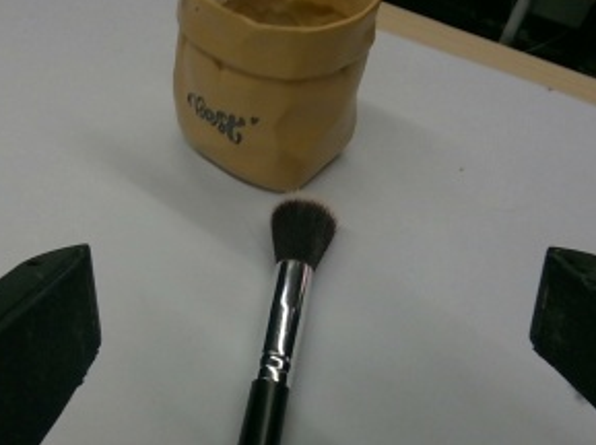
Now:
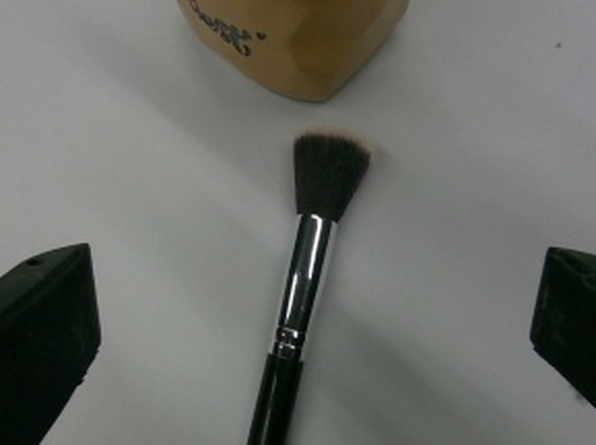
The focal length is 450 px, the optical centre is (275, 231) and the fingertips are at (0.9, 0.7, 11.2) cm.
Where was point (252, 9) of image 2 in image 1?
[251, 95]
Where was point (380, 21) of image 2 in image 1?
[338, 129]
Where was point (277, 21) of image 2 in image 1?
[270, 105]
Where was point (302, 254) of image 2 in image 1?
[285, 290]
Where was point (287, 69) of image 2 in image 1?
[270, 153]
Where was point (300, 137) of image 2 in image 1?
[278, 206]
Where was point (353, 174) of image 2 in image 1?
[325, 231]
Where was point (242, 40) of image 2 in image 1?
[236, 127]
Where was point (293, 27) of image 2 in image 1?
[281, 112]
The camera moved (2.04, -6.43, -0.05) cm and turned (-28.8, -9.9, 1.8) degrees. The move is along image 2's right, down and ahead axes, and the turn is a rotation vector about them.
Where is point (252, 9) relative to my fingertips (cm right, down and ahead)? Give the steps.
Match in image 1: (251, 95)
Lens distortion: small
Without the rotation = (251, 95) rotated by (28.8, 9.9, -1.8) degrees = (326, -231)
Parallax in y = -231 - 9 = -240 px
Pixels from centre = -231 - 231 = -462 px
Depth = (focal length × move down - pixels from centre × move ahead) / parallax = (450 × (-6.43) - (-462) × (-0.05)) / (-240) = (-2893.5 - 23.1) / (-240) = -2916.6 / (-240) = 12.2 cm
Right of the camera = (x - centre x) × depth / focal length = (252 - 275) × 12.2 / 450 = -0.6 cm
Down from the camera = (y - centre y) × depth / focal length = (9 - 231) × 12.2 / 450 = -6.0 cm
Offset = (right, down, depth) - fingertips = (-0.6, -6.0, 12.2) - (0.9, 0.7, 11.2) = (-1.5, -6.7, 1.0) cm
Would the fingertips close on that exact spot? no
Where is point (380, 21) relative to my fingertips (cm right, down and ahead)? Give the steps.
Match in image 1: (338, 129)
Lens distortion: small
Without the rotation = (338, 129) rotated by (28.8, 9.9, -1.8) degrees = (447, -187)
Parallax in y = -187 - 21 = -208 px
Pixels from centre = -187 - 231 = -418 px
Depth = (focal length × move down - pixels from centre × move ahead) / parallax = (450 × (-6.43) - (-418) × (-0.05)) / (-208) = (-2893.5 - 20.9) / (-208) = -2914.4 / (-208) = 14.0 cm
Right of the camera = (x - centre x) × depth / focal length = (380 - 275) × 14.0 / 450 = 3.3 cm
Down from the camera = (y - centre y) × depth / focal length = (21 - 231) × 14.0 / 450 = -6.5 cm
Offset = (right, down, depth) - fingertips = (3.3, -6.5, 14.0) - (0.9, 0.7, 11.2) = (2.4, -7.2, 2.8) cm
Would the fingertips close on that exact spot? no
